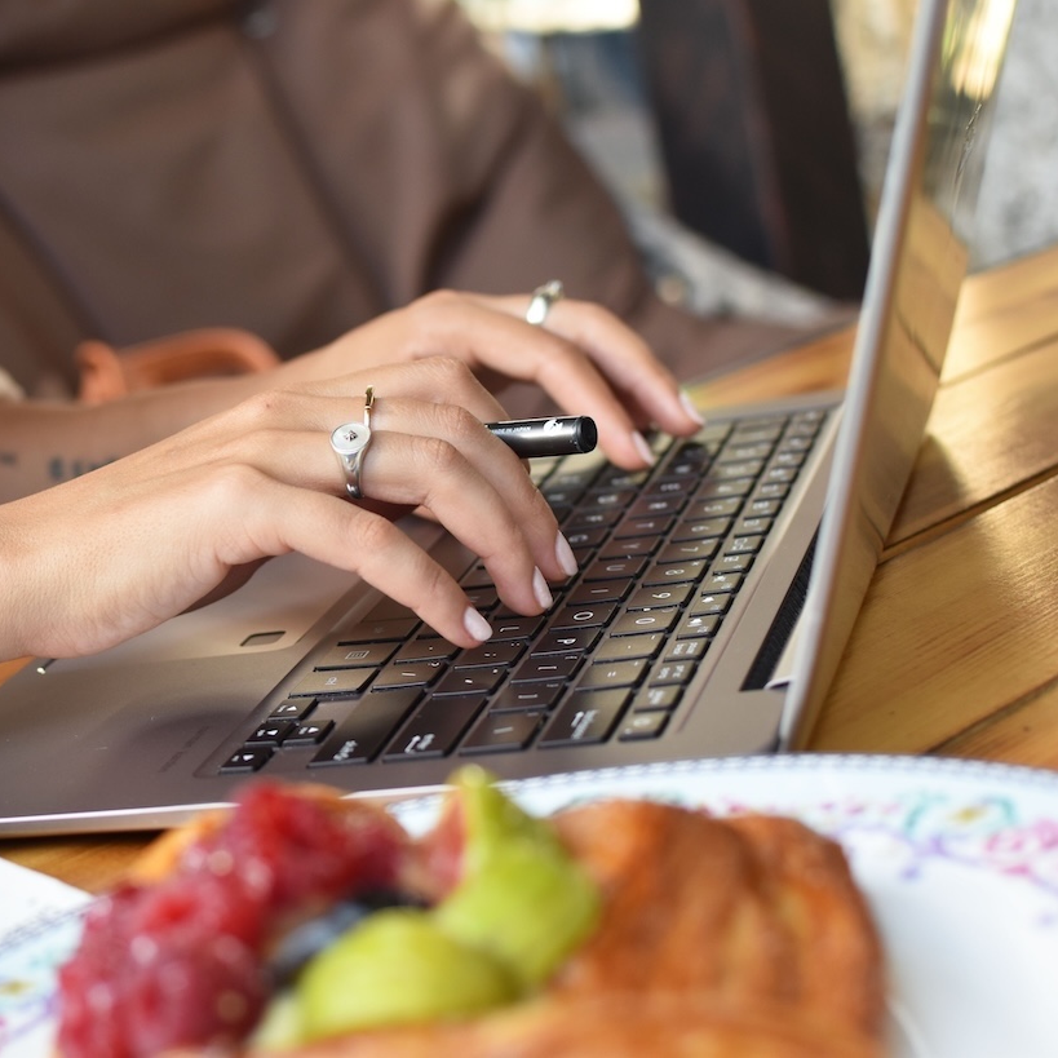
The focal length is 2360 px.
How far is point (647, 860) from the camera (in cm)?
45.7
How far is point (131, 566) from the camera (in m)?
0.693
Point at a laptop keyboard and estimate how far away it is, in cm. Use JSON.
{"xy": [587, 628], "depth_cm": 67.3}
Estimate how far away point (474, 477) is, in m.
0.681
